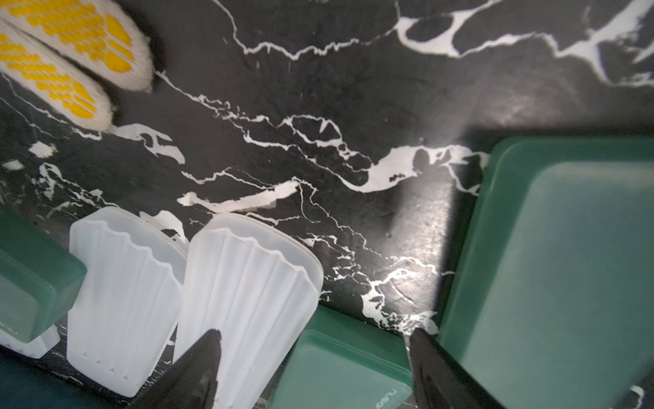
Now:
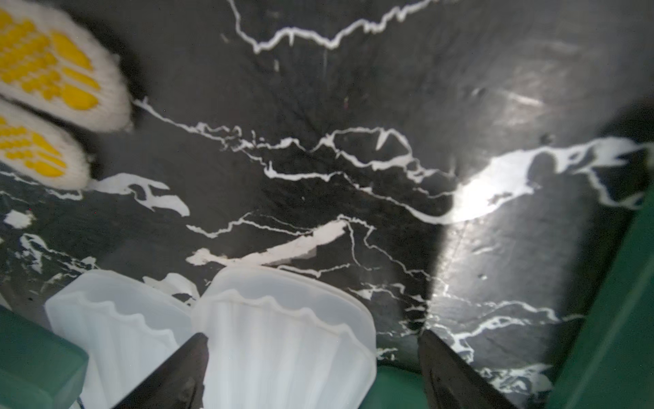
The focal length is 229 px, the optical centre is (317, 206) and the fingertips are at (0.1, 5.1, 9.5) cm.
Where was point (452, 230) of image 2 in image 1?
[368, 197]
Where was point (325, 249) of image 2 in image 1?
[282, 202]
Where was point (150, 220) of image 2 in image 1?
[153, 164]
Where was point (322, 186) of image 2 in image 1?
[282, 154]
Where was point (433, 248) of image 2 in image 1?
[356, 210]
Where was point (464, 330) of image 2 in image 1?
[378, 278]
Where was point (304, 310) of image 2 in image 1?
[275, 251]
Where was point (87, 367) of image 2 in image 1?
[84, 278]
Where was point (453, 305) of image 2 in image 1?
[370, 256]
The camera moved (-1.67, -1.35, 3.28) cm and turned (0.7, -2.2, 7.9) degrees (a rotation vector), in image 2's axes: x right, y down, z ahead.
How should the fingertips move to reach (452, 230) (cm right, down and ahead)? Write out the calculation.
Match in image 1: (368, 197)
Lens distortion: small
Without the rotation = (368, 197) rotated by (-0.7, 2.2, -7.9) degrees = (376, 192)
Disparity in x = 376 - 452 = -76 px
Pixels from centre = 376 - 317 = 59 px
Depth = (focal length × move right - pixels from centre × move ahead) / disparity = (229 × (-1.67) - 59 × 3.28) / (-76) = (-382.43 - 193.52) / (-76) = -575.95 / (-76) = 7.6 cm
Right of the camera = (x - centre x) × depth / focal length = (452 - 317) × 7.6 / 229 = 4.5 cm
Down from the camera = (y - centre y) × depth / focal length = (230 - 206) × 7.6 / 229 = 0.8 cm
Offset = (right, down, depth) - fingertips = (4.5, 0.8, 7.6) - (0.1, 5.1, 9.5) = (4.4, -4.3, -1.9) cm
Between the fingers? no
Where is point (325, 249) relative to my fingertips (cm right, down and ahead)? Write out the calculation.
Match in image 1: (282, 202)
Lens distortion: small
Without the rotation = (282, 202) rotated by (-0.7, 2.2, -7.9) degrees = (291, 209)
Disparity in y = 209 - 249 = -40 px
Pixels from centre = 209 - 206 = 3 px
Depth = (focal length × move down - pixels from centre × move ahead) / disparity = (229 × (-1.35) - 3 × 3.28) / (-40) = (-309.15 - 9.84) / (-40) = -318.99 / (-40) = 8.0 cm
Right of the camera = (x - centre x) × depth / focal length = (325 - 317) × 8.0 / 229 = 0.3 cm
Down from the camera = (y - centre y) × depth / focal length = (249 - 206) × 8.0 / 229 = 1.5 cm
Offset = (right, down, depth) - fingertips = (0.3, 1.5, 8.0) - (0.1, 5.1, 9.5) = (0.2, -3.6, -1.5) cm
Between the fingers? no
